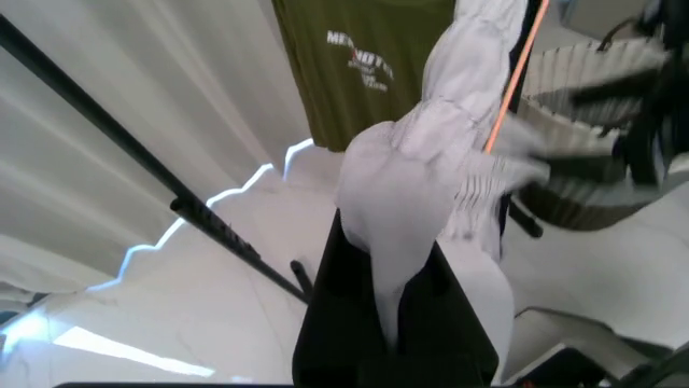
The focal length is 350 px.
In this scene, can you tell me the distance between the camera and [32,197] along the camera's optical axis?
1066 millimetres

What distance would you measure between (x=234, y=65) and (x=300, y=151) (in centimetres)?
51.5

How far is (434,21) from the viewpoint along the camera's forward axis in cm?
44.8

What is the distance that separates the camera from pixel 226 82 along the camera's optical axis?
3.678ft

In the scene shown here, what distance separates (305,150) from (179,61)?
64.5 cm

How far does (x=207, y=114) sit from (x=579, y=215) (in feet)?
3.989

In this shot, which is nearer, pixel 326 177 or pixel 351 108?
pixel 351 108

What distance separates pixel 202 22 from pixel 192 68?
14.1 cm

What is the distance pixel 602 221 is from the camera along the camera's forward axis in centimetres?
102.3

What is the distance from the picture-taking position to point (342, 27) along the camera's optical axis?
19.58 inches

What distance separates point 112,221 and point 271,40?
34.35 inches

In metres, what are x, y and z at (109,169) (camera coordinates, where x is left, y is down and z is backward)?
(0.761, -0.085, -1.125)

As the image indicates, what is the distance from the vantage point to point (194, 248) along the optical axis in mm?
1420

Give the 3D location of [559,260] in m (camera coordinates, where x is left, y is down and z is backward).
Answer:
(-0.675, 0.201, -1.081)

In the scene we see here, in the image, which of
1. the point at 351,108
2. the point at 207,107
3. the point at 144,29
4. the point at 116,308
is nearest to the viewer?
the point at 351,108

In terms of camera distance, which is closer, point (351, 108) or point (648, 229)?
point (351, 108)

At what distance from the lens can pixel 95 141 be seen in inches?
41.10

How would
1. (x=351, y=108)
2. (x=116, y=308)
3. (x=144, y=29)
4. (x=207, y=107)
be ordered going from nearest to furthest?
(x=351, y=108) → (x=144, y=29) → (x=207, y=107) → (x=116, y=308)

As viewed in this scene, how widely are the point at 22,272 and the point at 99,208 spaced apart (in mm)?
368

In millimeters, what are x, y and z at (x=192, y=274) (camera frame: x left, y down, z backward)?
(590, 307, -1360)

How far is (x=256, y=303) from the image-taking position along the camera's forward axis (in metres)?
1.241

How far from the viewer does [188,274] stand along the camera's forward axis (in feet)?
4.472

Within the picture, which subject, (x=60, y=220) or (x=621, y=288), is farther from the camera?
(x=60, y=220)
